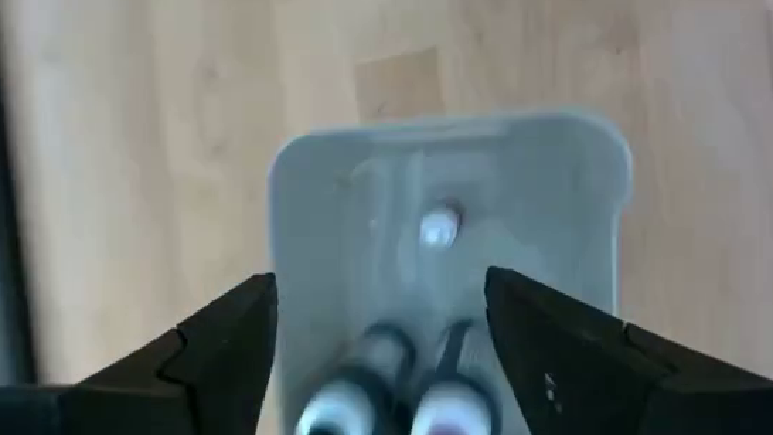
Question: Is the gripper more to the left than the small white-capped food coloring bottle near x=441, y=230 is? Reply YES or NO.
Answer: YES

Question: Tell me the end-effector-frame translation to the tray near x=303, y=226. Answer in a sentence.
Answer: The fingertips will meet the tray near x=303, y=226 after a gripper-frame move of 27 millimeters left, 33 millimeters down and 112 millimeters forward.

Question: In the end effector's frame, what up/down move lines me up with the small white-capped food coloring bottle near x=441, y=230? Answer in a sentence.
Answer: The up/down offset of the small white-capped food coloring bottle near x=441, y=230 from the tool axis, in gripper coordinates, is 40 millimeters down.

